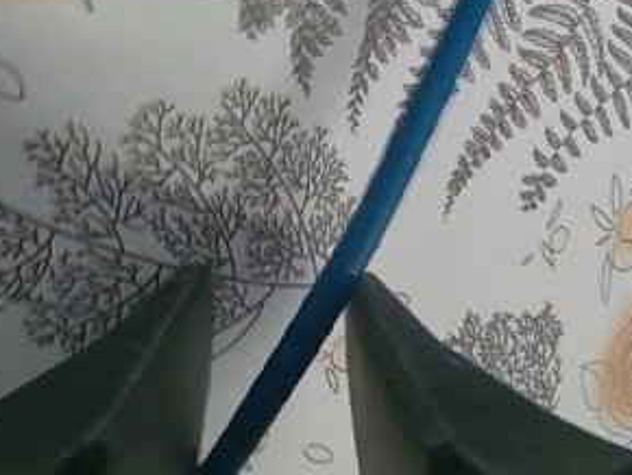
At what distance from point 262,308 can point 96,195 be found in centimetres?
4.0

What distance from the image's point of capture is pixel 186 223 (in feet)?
0.485

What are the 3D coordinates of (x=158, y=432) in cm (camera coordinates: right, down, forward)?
(-1.6, 2.0, 8.7)

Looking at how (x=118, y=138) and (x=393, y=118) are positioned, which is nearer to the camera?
(x=118, y=138)

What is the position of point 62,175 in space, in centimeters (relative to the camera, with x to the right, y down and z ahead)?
(-4.0, -1.0, 13.4)

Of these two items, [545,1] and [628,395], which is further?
[628,395]

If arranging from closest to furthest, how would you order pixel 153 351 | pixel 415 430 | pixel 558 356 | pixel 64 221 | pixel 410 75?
1. pixel 415 430
2. pixel 153 351
3. pixel 64 221
4. pixel 410 75
5. pixel 558 356

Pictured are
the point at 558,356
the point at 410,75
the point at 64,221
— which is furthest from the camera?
the point at 558,356

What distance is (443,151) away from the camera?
171 millimetres

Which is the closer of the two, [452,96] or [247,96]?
[247,96]

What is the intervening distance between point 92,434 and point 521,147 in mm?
127

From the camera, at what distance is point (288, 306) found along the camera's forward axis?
0.164 m

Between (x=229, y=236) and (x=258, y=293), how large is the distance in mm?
13

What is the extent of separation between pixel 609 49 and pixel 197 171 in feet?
0.321

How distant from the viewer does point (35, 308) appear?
5.45 inches

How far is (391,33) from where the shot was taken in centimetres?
15.6

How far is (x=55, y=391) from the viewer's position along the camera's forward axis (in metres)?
0.090

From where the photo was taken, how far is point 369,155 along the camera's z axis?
0.532 feet

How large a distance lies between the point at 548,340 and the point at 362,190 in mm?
69

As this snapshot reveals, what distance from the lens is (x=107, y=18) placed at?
0.129 m

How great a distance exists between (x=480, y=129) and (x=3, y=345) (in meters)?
0.100

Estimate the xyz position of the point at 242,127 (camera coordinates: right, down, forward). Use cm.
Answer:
(-1.3, -1.9, 14.7)

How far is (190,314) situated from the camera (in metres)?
0.123
